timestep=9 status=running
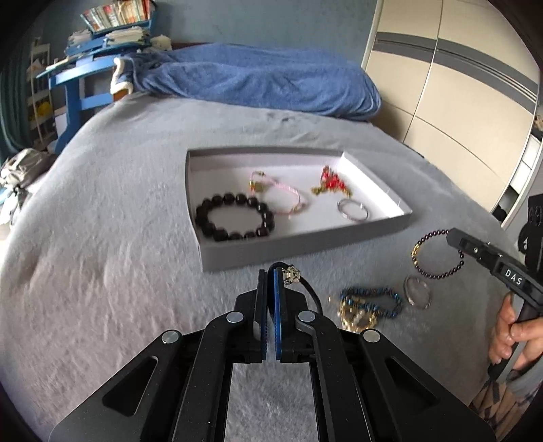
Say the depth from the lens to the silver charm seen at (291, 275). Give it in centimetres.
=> around 13.0 cm
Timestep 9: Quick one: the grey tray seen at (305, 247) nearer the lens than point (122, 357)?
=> nope
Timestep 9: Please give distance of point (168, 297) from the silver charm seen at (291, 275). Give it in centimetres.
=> around 10.3 cm
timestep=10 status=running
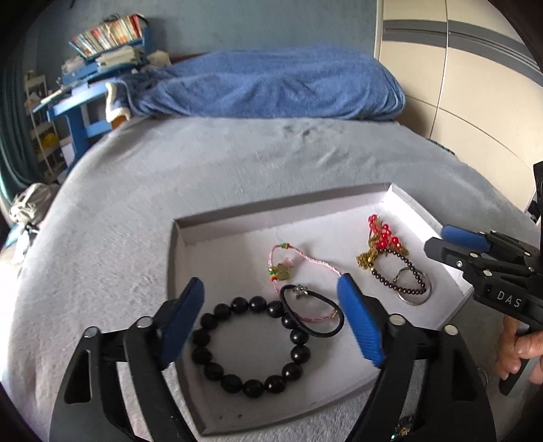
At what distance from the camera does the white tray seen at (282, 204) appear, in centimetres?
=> around 22.7 cm
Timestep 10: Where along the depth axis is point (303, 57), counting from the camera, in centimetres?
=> around 82.6 cm
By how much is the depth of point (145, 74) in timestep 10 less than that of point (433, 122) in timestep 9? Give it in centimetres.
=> 30.7 cm
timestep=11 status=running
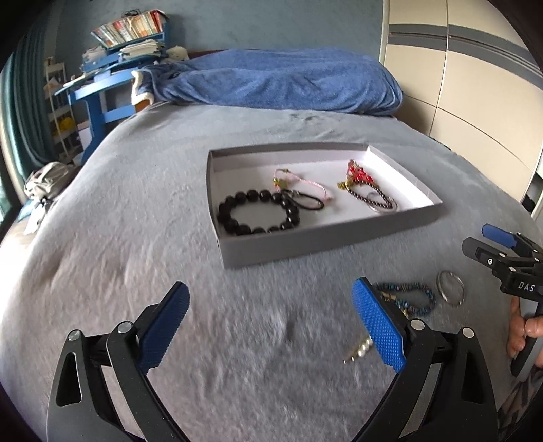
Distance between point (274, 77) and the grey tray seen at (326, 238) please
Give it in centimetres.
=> around 94.1 cm
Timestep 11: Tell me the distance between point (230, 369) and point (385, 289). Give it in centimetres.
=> around 14.2 cm
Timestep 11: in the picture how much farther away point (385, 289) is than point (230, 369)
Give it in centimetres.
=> around 4.9 cm
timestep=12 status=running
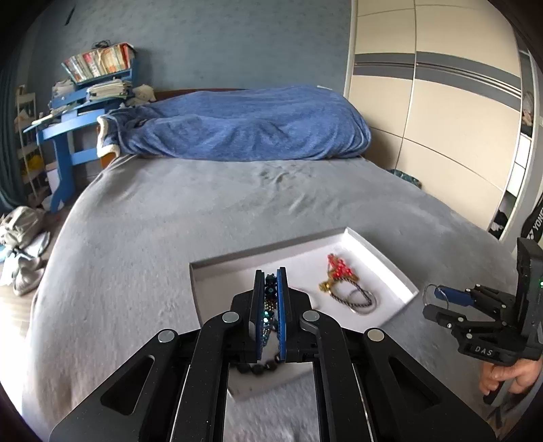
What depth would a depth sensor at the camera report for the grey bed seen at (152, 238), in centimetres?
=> around 36.1 cm
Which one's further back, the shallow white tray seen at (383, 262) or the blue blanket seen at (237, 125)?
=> the blue blanket
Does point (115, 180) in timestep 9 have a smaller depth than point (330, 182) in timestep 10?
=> yep
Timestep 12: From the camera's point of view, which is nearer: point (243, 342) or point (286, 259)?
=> point (243, 342)
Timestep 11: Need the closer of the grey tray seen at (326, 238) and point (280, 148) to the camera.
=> the grey tray seen at (326, 238)
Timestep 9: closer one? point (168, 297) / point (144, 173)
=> point (168, 297)
